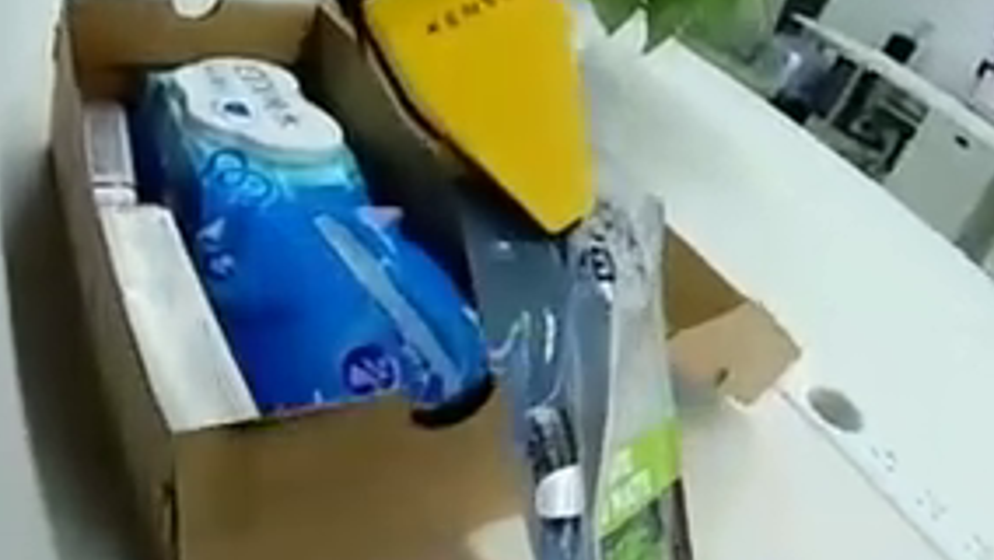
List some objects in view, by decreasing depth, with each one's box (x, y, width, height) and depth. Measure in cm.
1. white box: [84, 102, 52, 101], 31.2 cm
2. blue plastic package: [133, 60, 353, 353], 23.9 cm
3. white box: [98, 203, 158, 227], 18.1 cm

